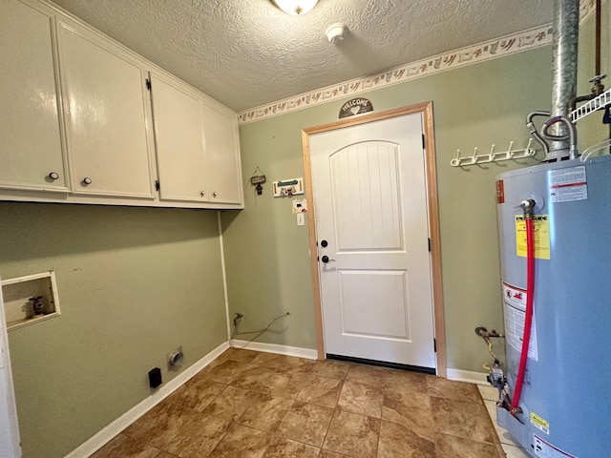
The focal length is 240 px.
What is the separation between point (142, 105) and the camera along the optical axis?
1.48 metres

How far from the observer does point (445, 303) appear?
1.77m

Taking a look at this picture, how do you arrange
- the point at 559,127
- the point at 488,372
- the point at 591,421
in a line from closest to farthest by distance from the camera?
the point at 591,421 < the point at 559,127 < the point at 488,372

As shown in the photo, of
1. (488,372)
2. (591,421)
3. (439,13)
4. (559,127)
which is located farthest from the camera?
(488,372)

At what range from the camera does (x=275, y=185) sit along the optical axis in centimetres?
221

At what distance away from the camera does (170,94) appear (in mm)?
1656

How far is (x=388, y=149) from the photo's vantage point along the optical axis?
185cm

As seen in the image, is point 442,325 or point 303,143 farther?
point 303,143

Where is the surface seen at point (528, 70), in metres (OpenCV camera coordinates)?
(1.43, -1.02, 1.51)

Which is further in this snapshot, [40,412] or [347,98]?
[347,98]

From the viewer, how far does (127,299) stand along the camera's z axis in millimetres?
1594

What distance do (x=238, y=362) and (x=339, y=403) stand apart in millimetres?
1036

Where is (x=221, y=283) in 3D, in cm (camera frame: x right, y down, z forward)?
(-87, 56, 242)

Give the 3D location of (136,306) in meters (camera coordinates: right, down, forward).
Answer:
(-1.18, 0.54, 1.64)

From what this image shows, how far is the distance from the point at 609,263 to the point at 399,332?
4.30 ft

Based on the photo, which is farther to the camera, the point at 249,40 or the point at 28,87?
the point at 249,40

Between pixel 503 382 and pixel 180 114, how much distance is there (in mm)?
2660

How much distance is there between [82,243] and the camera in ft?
4.57

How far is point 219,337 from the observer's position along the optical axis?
2.36 metres

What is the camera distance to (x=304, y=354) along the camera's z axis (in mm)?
2211

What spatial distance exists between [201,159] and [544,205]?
2097 mm

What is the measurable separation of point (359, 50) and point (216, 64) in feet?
3.18

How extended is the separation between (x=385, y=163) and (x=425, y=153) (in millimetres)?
288
